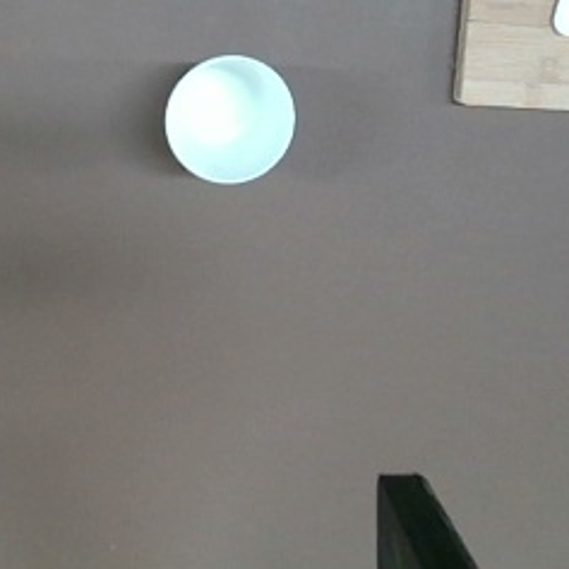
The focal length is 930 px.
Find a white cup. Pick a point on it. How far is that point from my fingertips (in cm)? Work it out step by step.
Where the fingertips would meet: pixel (102, 491), depth ≈ 16.4 cm
White cup: pixel (231, 118), depth ≈ 60.4 cm
Forward = object depth - fingertip depth = 60.4 - 16.4 = 44.0 cm
Right of the fingertips ≈ 5.5 cm
Down from the fingertips ≈ -8.2 cm
Distance = sqrt(forward^2 + right^2 + down^2) = sqrt(44.0^2 + 5.5^2 + (-8.2)^2) = 45.1 cm
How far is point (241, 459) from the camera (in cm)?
67.6
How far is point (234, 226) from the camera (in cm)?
64.7
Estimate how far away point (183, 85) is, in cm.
58.0
